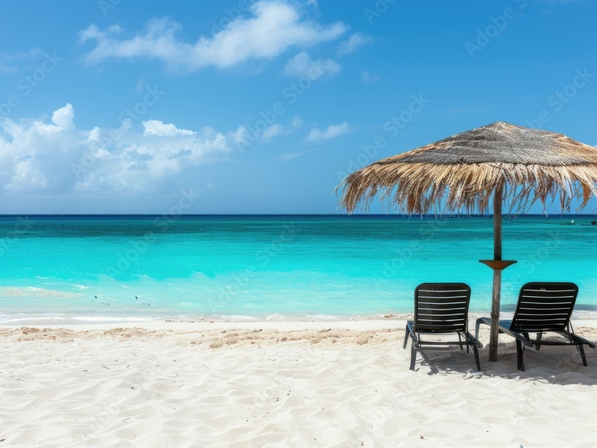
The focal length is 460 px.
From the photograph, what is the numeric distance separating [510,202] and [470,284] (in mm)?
7839

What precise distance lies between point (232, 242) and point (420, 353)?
77.5ft

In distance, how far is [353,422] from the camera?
3119 mm

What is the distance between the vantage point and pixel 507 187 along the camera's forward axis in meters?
4.06

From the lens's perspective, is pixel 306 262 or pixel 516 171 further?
pixel 306 262

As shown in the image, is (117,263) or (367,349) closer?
(367,349)

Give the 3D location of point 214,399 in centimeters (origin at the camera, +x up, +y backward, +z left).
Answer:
(-135, -361, 64)

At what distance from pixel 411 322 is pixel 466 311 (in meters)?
0.65

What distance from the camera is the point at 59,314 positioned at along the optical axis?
8488 mm

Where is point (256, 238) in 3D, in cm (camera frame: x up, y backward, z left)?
(-102, -3389, 304)

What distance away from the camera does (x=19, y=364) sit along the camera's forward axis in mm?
4628

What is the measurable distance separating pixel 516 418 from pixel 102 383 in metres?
3.27

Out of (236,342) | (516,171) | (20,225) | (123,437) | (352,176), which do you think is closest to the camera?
(123,437)

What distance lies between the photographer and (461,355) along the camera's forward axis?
489 centimetres

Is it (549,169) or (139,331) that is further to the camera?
(139,331)

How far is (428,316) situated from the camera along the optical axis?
4.58m

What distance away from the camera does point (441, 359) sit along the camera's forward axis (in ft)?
15.6

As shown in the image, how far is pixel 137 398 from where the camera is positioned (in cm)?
365

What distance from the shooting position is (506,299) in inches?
377

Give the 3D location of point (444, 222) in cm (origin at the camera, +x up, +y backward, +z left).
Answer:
(31, -7266, -2336)

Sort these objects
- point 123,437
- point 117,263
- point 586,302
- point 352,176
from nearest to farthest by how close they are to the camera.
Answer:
point 123,437 < point 352,176 < point 586,302 < point 117,263

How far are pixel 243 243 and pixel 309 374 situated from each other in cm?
2344

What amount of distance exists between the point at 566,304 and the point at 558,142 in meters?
1.62
